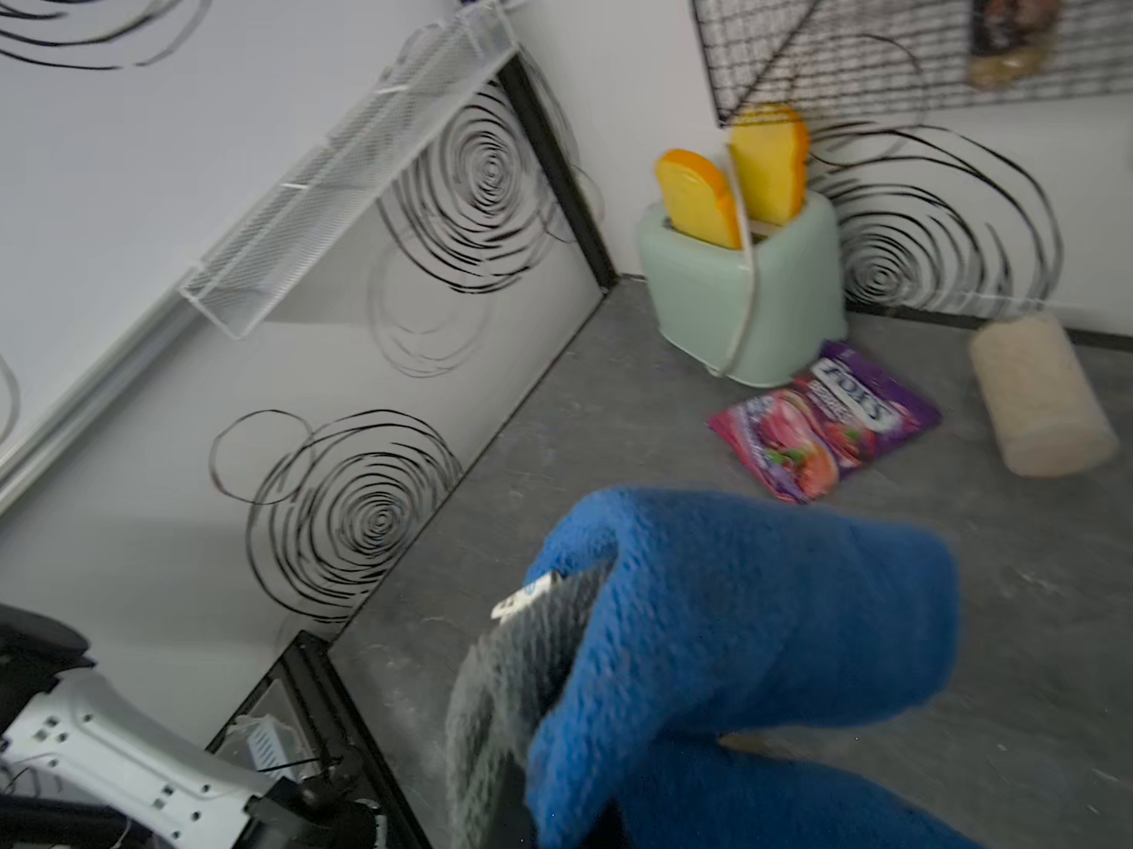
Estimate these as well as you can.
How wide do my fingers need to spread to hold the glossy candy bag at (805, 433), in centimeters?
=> approx. 10.4 cm
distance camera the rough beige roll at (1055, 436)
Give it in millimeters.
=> approx. 392 mm
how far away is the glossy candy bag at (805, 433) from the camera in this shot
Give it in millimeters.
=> approx. 507 mm
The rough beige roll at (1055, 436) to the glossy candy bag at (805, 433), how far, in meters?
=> approx. 0.177 m
